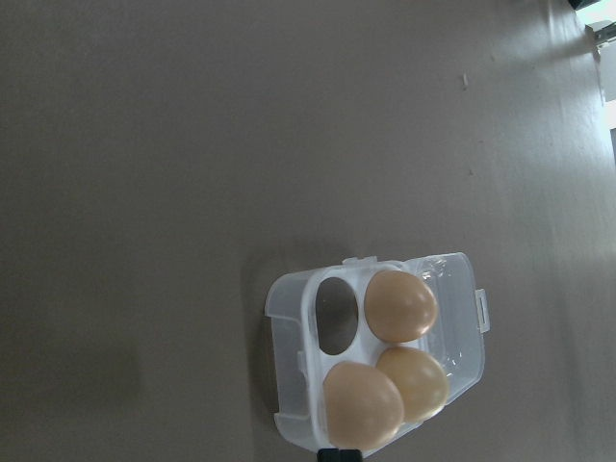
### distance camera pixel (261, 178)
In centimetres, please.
25.6

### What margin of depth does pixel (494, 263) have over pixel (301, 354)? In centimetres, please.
25.3

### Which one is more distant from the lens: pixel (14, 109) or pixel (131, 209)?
pixel (131, 209)

